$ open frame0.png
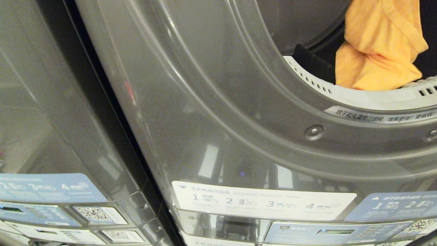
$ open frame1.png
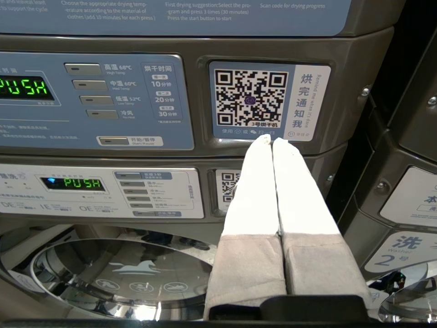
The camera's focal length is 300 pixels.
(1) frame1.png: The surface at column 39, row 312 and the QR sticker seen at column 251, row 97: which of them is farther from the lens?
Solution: the surface at column 39, row 312
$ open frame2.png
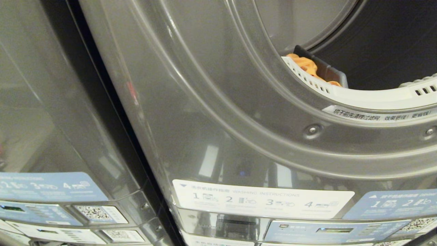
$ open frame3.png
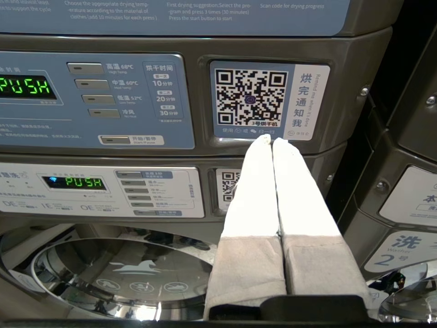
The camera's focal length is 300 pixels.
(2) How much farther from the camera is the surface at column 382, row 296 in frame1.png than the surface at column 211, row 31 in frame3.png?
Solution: 36.7 cm
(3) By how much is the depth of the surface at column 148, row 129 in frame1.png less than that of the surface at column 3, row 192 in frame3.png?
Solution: 11.2 cm
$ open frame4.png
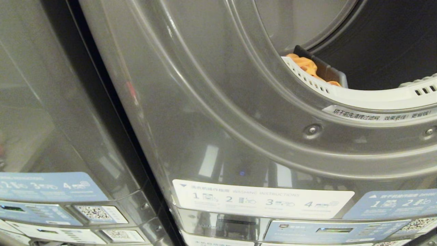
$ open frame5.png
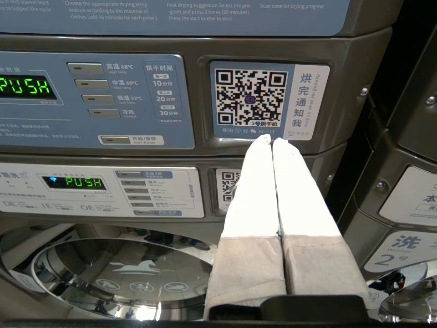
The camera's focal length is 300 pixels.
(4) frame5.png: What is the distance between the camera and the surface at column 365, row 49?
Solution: 23.2 cm
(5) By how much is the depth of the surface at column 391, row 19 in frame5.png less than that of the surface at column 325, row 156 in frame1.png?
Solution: 9.9 cm
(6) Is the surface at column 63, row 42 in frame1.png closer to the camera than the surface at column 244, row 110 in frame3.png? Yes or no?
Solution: yes
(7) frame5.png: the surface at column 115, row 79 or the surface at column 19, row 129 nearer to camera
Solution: the surface at column 115, row 79
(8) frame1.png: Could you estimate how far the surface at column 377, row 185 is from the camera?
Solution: 37.3 cm
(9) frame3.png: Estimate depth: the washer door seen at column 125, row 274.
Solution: 62.9 cm
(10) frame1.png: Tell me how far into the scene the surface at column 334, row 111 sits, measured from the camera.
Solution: 27.0 cm
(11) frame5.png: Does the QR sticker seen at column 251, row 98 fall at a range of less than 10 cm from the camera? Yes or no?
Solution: no
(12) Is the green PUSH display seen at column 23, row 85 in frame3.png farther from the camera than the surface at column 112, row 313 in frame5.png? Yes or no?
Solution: no
